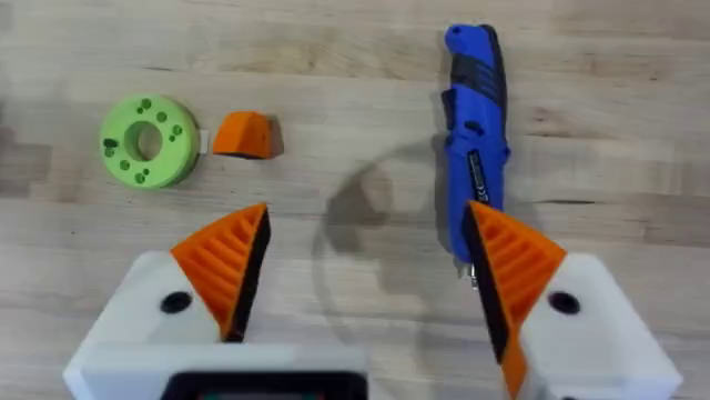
I'm curious how wide the lime-green disc at (149, 109) is.
Somewhere near 8.8 cm.
